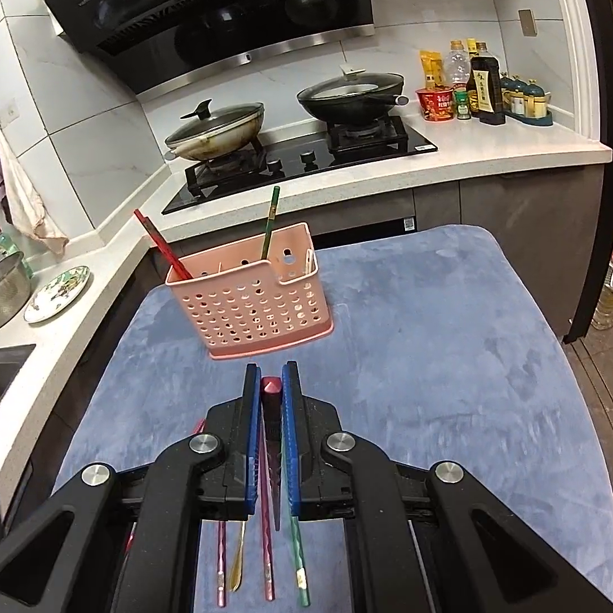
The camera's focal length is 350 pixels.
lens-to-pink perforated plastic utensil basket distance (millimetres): 438
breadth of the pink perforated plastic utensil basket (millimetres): 178
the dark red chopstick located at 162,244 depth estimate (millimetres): 450
